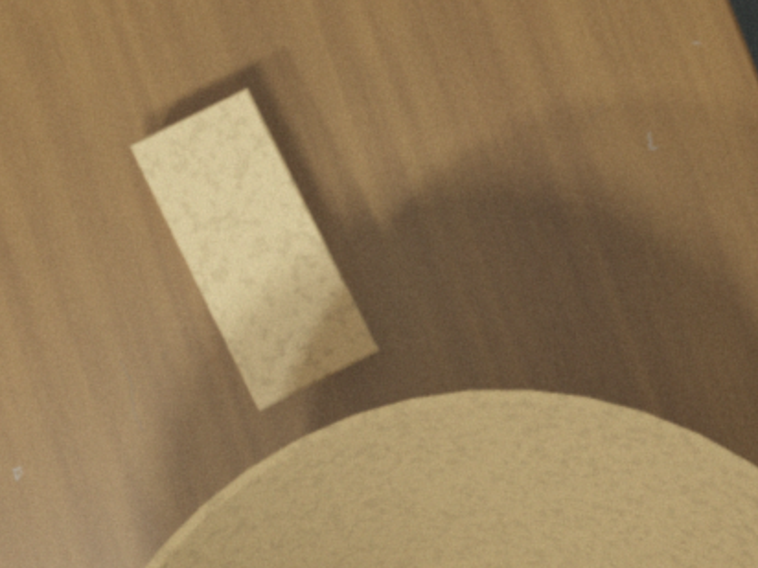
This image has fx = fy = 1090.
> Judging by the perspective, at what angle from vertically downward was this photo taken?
~4 deg
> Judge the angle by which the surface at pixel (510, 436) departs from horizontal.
~62 deg
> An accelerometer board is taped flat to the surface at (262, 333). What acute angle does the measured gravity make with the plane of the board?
~90 deg
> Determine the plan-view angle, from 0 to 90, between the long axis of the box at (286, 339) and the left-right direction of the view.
~63 deg
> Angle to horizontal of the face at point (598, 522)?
~60 deg
